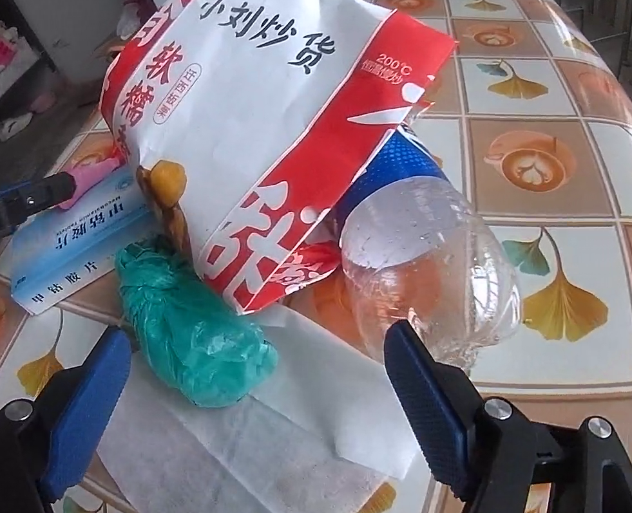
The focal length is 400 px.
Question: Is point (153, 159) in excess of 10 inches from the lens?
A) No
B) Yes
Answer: A

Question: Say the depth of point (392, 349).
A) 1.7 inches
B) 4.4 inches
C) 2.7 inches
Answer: B

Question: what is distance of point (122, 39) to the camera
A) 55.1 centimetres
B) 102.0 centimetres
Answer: B

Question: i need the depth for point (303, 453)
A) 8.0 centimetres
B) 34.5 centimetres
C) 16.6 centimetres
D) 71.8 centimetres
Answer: C

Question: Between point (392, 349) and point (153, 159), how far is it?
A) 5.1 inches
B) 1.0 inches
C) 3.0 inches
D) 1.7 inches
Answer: A

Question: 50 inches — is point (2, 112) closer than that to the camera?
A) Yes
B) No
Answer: B

